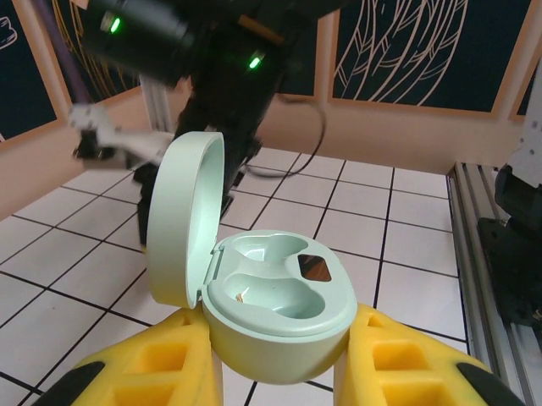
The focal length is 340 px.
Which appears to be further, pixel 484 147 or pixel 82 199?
pixel 484 147

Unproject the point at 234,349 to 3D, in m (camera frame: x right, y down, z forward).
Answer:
(-0.008, 0.032, 0.074)

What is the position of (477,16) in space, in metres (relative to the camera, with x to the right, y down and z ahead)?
(0.356, -0.323, 0.568)

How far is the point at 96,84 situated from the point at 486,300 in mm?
790

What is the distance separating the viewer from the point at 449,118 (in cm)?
66.8

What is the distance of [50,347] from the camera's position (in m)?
0.360

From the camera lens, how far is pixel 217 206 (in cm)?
11.6

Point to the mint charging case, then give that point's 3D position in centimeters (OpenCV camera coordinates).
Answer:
[284, 292], at (0.4, 2.3, 8.8)

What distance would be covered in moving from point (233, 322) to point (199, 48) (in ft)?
0.618

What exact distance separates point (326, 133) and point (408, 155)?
0.613ft

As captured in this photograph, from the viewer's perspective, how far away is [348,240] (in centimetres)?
50.1

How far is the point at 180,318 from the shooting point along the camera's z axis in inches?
3.10

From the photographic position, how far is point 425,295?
41.2cm

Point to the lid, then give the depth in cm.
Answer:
[186, 216], 6.3 cm

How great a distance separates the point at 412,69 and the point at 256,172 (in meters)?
0.365

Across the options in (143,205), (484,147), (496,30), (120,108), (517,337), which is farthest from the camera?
(120,108)

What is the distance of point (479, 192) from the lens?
0.607 metres

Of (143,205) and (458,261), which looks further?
(458,261)

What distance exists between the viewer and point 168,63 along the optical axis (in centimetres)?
20.4
